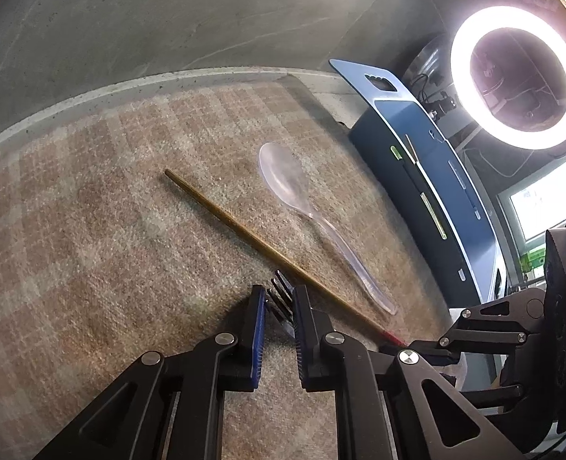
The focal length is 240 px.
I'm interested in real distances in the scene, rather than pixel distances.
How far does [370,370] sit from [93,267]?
120mm

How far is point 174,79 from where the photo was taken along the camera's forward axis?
205 mm

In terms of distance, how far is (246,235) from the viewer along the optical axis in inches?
5.14

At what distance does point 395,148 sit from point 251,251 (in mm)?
166

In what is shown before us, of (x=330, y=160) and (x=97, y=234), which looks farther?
(x=330, y=160)

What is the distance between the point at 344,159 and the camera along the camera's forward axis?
0.20 metres

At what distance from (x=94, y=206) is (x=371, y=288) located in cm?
18.1

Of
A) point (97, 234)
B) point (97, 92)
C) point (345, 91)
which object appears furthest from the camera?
point (345, 91)

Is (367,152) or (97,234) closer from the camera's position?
(97,234)

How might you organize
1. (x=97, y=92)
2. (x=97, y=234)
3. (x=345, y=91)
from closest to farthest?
(x=97, y=234), (x=97, y=92), (x=345, y=91)

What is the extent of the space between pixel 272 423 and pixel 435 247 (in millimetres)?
212

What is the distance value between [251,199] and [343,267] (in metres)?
0.07

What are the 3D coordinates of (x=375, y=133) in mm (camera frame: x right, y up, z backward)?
(90, 94, -209)

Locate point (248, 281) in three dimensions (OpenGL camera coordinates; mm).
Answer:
(-18, -27, -124)

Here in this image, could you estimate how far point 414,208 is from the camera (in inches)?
8.32

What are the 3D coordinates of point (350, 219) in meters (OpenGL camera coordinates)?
(0.052, 0.008, -0.179)

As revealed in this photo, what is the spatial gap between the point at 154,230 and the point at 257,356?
78 mm

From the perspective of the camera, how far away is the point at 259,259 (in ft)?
0.43

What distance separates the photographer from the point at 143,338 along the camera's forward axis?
0.287 ft

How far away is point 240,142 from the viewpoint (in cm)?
15.7

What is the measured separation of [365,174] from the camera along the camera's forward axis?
0.682ft

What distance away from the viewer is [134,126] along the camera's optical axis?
0.12m

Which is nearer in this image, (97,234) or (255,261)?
(97,234)
